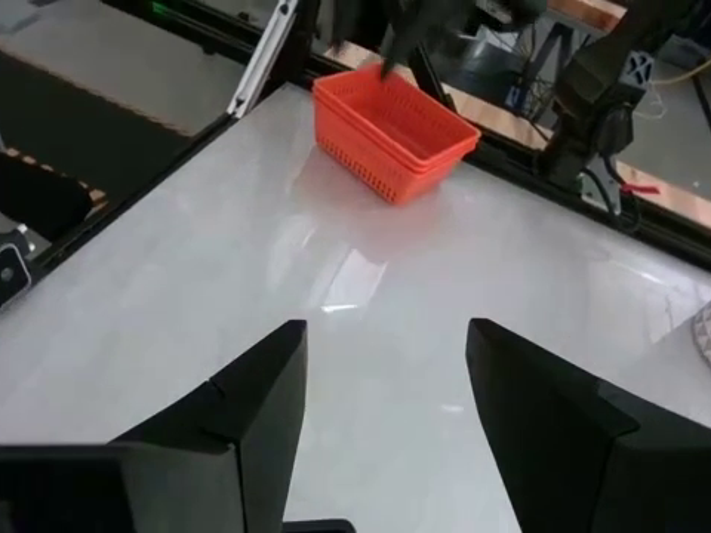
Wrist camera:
Taking depth into account, what's the distance between the surface at 695,133 and the surface at 371,375? Use a full sentence.
=> The estimated distance from the surface at 371,375 to the surface at 695,133 is 129.0 inches.
Find the depth of the surface at 197,76. Use a full sentence.
=> The distance between the lens and the surface at 197,76 is 79.4 inches.
How far does the surface at 603,163 sit from the surface at 344,366? Use a full sentence.
=> The straight-line distance between the surface at 344,366 and the surface at 603,163 is 16.1 inches.
